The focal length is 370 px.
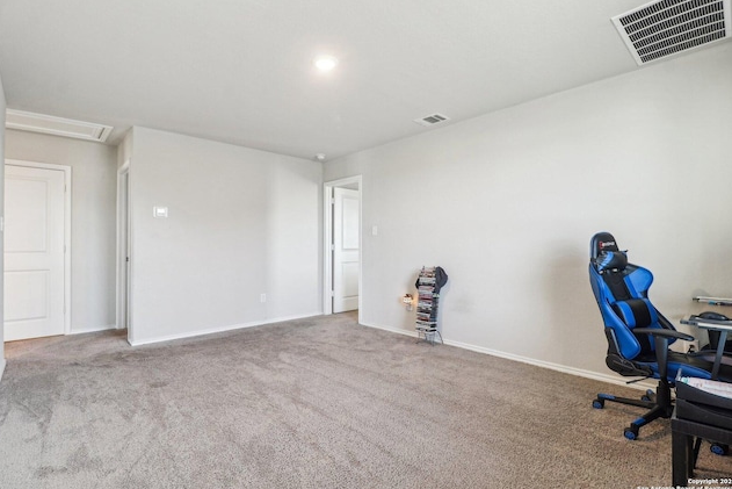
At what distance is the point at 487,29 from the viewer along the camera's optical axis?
2.34 meters

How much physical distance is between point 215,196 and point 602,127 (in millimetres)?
4321

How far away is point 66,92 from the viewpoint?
3.25 m

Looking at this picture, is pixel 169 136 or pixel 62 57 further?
pixel 169 136

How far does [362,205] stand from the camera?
206 inches

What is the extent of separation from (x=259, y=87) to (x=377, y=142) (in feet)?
6.53

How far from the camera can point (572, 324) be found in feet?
10.6

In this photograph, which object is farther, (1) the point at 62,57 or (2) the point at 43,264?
(2) the point at 43,264

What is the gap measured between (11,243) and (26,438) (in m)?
3.28

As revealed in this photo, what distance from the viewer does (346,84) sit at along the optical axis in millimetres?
3100

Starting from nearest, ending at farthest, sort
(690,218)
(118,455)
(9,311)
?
(118,455) < (690,218) < (9,311)

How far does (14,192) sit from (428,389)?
17.0ft

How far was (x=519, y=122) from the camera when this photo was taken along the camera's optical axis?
11.7ft

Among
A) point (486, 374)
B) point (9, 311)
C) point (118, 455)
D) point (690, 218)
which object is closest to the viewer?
point (118, 455)

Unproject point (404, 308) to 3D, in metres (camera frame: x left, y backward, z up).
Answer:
(-0.49, -4.72, -0.82)

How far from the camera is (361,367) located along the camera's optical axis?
3.41m

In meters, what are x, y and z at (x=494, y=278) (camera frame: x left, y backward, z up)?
(-1.32, -3.77, -0.35)

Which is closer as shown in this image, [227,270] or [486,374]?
[486,374]

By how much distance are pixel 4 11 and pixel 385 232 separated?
386 cm

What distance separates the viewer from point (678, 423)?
1.47 meters

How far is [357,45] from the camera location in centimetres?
250

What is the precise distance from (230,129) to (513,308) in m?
3.69

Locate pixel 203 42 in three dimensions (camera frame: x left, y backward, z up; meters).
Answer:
(1.09, -2.46, 1.35)
